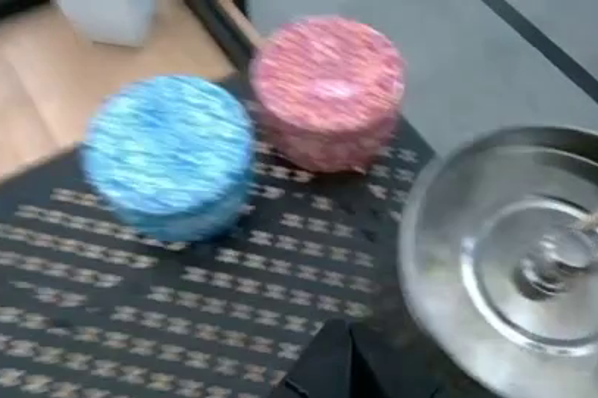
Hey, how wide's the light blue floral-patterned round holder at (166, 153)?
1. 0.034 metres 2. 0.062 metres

2

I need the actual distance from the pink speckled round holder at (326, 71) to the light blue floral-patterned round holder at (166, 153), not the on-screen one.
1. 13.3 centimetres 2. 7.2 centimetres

2

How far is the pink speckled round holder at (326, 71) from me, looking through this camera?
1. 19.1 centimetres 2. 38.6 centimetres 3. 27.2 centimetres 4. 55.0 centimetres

1

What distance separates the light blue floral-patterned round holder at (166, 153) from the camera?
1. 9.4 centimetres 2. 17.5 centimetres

2

